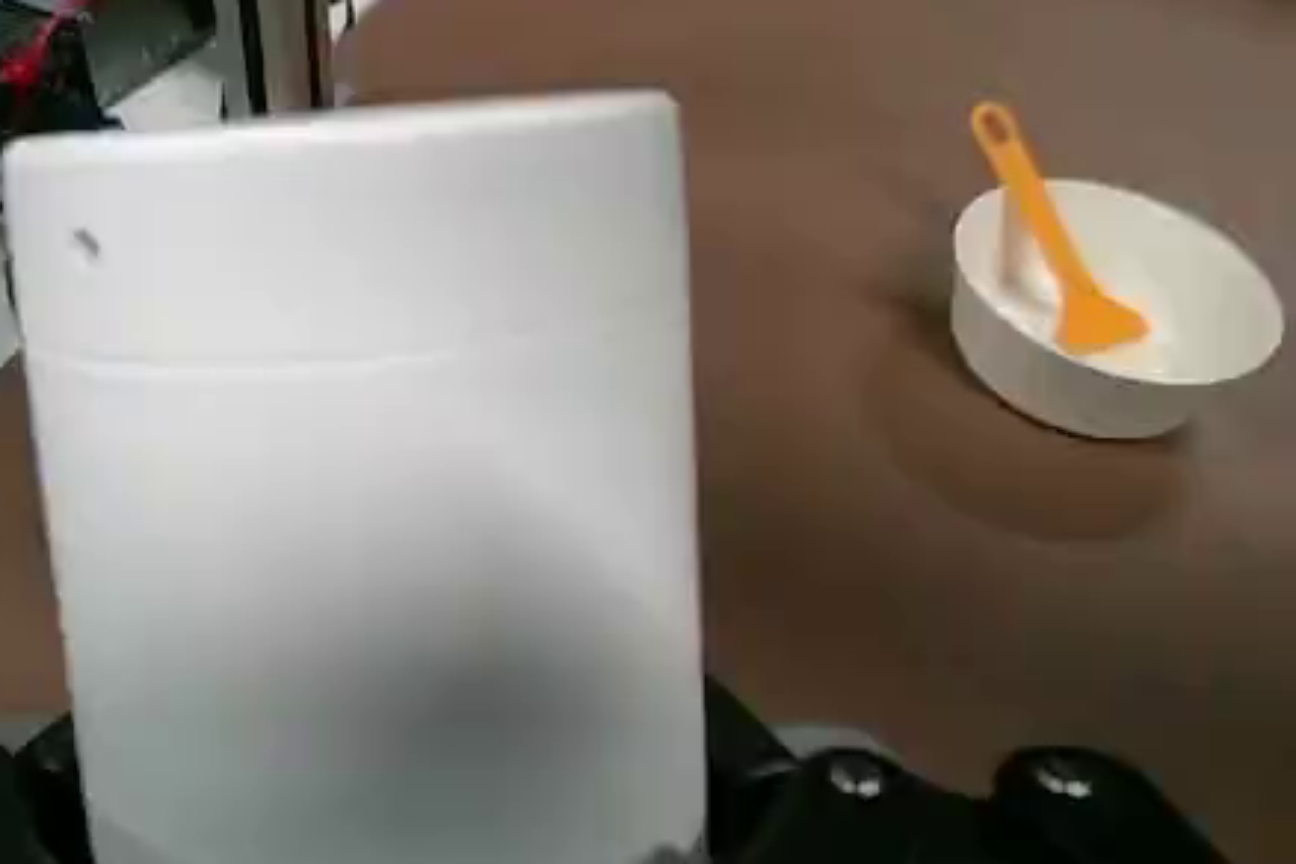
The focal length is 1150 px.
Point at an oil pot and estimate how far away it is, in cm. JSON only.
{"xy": [383, 486], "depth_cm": 8.2}
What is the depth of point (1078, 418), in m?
0.432
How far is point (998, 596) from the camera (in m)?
0.384
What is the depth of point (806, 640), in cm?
36.9
